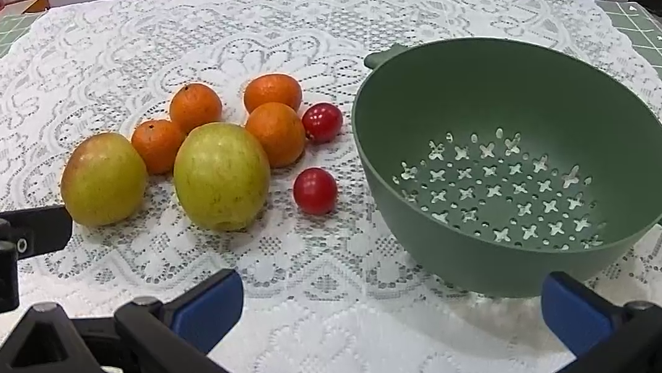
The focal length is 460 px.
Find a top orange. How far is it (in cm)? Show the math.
Position in the image: (275, 87)
Opposite edges: (243, 94), (301, 92)
Size in pixels = √((301 − 243)² + (94 − 92)²) = 58 px
Real size ≈ 4.7 cm
Depth = focal length × real size ÷ size in pixels = 460 × 4.7 ÷ 58 = 37.3 cm
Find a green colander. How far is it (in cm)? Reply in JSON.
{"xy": [512, 165], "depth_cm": 35.5}
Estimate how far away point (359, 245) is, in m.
0.295
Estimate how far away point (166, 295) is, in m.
0.257
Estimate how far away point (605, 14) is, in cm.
60.1
